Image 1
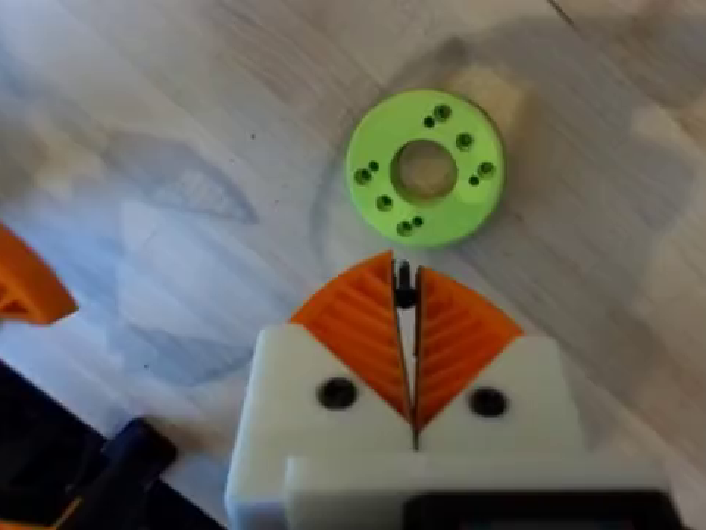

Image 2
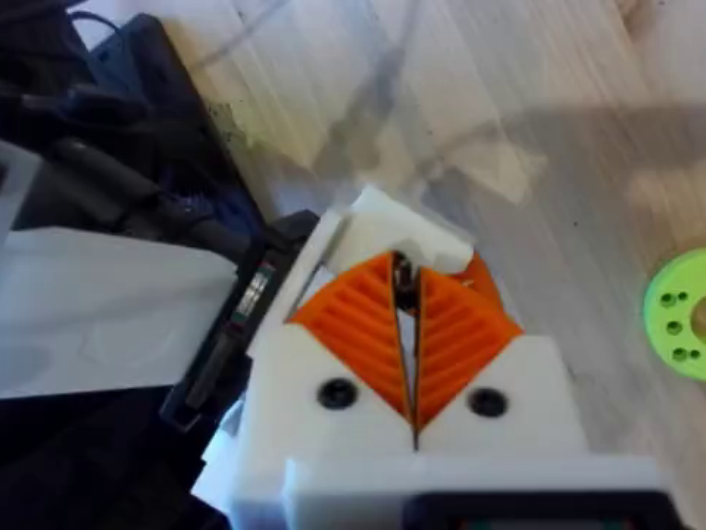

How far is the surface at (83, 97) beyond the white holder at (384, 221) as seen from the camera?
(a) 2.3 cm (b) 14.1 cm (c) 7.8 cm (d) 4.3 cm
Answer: (c) 7.8 cm
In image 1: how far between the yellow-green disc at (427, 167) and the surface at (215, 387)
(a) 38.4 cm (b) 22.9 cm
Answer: (b) 22.9 cm
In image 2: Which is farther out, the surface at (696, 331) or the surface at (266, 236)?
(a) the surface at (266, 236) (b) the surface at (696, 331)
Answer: (b) the surface at (696, 331)
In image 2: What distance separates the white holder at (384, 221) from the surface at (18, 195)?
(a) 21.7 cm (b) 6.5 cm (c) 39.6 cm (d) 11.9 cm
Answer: (d) 11.9 cm
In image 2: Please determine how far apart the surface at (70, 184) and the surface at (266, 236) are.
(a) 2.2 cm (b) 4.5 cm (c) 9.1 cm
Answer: (c) 9.1 cm
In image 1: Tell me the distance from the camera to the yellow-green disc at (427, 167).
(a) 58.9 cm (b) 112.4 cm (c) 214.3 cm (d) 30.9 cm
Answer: (d) 30.9 cm
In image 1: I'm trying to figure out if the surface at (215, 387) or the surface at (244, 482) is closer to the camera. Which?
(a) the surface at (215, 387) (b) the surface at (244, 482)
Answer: (b) the surface at (244, 482)
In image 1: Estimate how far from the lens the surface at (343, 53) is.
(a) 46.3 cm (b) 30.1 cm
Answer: (b) 30.1 cm
